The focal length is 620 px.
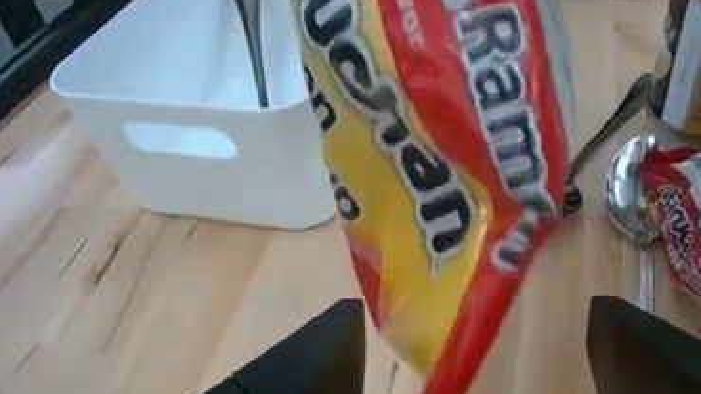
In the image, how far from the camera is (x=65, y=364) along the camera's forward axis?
0.293 metres

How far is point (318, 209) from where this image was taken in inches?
12.59

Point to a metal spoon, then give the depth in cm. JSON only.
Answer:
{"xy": [627, 182], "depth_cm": 29.1}

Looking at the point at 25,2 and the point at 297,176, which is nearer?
the point at 297,176

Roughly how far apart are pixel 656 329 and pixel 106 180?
359 mm

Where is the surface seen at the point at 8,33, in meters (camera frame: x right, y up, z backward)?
(-0.288, 0.139, -0.570)

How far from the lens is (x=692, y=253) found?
0.771ft

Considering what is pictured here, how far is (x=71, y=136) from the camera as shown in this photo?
16.84 inches

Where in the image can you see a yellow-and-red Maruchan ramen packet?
[426, 155]

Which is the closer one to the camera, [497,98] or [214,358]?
[497,98]

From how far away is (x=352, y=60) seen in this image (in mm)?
92

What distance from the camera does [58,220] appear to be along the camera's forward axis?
0.367 meters

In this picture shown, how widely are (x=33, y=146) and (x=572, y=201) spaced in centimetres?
33.9

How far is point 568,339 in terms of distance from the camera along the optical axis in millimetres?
256

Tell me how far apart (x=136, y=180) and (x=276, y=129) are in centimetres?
10.2

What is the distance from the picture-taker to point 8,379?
0.292m

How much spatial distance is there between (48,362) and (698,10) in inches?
13.43

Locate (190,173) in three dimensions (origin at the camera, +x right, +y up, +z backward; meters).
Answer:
(-0.078, 0.011, -0.318)

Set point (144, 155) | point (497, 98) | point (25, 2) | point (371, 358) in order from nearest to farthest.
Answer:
point (497, 98) → point (371, 358) → point (144, 155) → point (25, 2)
